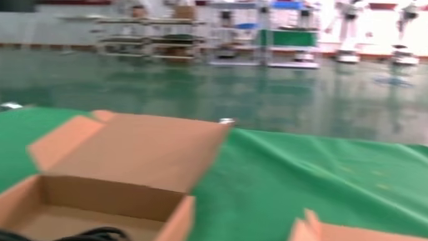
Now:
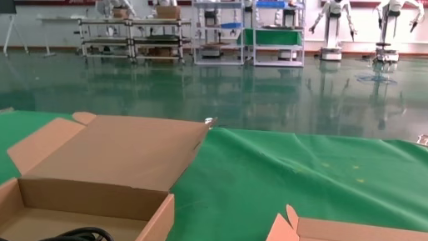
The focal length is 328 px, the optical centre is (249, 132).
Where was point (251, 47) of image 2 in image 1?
[266, 47]
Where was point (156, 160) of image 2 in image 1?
[175, 160]
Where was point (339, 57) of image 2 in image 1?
[355, 59]
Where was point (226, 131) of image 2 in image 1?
[242, 132]
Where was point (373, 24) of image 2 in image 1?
[390, 26]
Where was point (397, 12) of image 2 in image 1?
[414, 14]
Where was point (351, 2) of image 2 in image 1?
[368, 4]
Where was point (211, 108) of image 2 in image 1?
[225, 108]
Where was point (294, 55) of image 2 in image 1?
[309, 56]
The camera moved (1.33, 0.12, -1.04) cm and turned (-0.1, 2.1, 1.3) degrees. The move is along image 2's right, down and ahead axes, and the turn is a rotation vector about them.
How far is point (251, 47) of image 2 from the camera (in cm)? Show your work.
Match in image 1: (266, 47)
Lens distortion: small
Without the rotation = (266, 47) rotated by (0.1, -2.1, -1.3) degrees = (252, 46)
Shift in x = 252 - 251 = 1 px, too small to triangulate
Estimated depth ≈ 494.4 cm
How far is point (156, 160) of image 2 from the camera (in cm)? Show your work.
Match in image 1: (175, 160)
Lens distortion: small
Without the rotation = (175, 160) rotated by (0.1, -2.1, -1.3) degrees = (163, 161)
Shift in x = 163 - 156 = 7 px, too small to triangulate
Estimated depth ≈ 50.6 cm
